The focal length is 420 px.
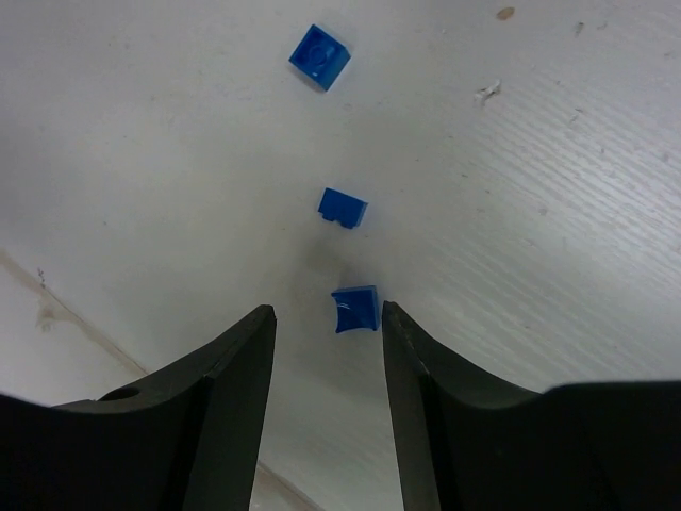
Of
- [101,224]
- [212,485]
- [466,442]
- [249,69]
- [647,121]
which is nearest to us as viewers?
[466,442]

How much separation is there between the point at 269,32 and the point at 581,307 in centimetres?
15.5

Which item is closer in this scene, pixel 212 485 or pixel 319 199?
pixel 212 485

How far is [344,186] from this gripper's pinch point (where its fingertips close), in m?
0.05

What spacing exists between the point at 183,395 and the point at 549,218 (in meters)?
0.13

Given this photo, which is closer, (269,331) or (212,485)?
(212,485)

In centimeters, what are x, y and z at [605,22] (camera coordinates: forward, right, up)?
(13.7, 8.7, 7.8)

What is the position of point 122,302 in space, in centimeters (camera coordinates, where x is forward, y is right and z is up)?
(19.1, -10.1, -2.0)

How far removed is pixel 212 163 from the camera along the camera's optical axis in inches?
6.87

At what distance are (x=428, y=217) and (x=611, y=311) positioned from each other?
7.1 cm

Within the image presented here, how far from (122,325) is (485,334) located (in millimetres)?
159

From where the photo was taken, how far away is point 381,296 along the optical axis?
16.3cm

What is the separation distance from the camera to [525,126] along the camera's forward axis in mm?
146

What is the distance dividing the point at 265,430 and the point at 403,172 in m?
0.12

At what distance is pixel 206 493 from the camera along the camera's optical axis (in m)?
0.08

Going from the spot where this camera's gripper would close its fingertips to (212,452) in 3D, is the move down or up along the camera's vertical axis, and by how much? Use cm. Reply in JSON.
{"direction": "down", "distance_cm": 1.8}

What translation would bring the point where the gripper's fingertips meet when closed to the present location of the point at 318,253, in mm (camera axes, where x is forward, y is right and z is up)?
(18, -4, 21)

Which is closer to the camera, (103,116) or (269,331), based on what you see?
(269,331)

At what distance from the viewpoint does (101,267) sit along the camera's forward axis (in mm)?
192

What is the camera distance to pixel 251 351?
0.11 m

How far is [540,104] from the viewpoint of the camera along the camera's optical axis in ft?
0.47

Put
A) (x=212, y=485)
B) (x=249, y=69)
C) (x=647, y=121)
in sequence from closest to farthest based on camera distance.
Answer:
(x=212, y=485) → (x=647, y=121) → (x=249, y=69)

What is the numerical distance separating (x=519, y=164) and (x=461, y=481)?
11.8 centimetres

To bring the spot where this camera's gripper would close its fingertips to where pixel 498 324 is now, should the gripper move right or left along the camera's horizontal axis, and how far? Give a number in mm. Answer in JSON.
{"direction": "right", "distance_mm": 62}

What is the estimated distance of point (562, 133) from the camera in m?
0.14

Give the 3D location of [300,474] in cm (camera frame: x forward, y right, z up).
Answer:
(17.8, -1.8, -9.2)

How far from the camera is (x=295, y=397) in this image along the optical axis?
0.18 meters
